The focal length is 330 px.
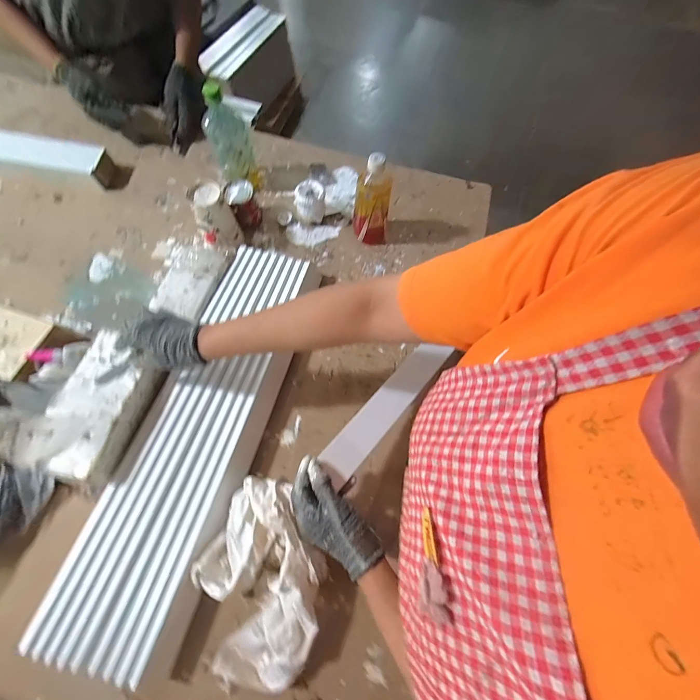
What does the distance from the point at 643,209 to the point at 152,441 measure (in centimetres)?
61.1

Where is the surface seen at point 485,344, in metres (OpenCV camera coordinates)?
(0.111, -0.005, 0.267)

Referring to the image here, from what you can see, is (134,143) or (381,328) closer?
(381,328)

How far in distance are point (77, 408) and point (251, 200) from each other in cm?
50.8

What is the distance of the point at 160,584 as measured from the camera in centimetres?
43.9

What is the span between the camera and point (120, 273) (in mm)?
700

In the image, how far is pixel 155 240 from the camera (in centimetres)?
73.2

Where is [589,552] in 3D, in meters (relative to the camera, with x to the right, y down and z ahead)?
(0.119, 0.101, 0.163)

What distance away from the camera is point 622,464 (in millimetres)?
159

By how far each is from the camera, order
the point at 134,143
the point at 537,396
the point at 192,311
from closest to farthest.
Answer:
the point at 537,396
the point at 192,311
the point at 134,143

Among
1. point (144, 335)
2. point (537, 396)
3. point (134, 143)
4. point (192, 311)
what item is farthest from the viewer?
point (134, 143)

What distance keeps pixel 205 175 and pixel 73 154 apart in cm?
26.8

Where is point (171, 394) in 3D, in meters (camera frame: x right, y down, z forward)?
(-0.293, 0.074, 0.536)

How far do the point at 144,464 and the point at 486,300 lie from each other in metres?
0.527

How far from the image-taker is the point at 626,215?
178 millimetres

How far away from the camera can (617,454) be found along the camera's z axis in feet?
0.528

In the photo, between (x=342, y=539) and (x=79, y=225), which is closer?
(x=342, y=539)

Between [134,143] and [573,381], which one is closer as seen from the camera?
[573,381]

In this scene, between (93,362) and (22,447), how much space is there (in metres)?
0.141

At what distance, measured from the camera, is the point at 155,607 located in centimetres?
42.4

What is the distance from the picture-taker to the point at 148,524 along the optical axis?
0.468 meters

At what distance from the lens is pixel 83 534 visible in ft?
1.456

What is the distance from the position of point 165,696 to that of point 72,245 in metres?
0.817
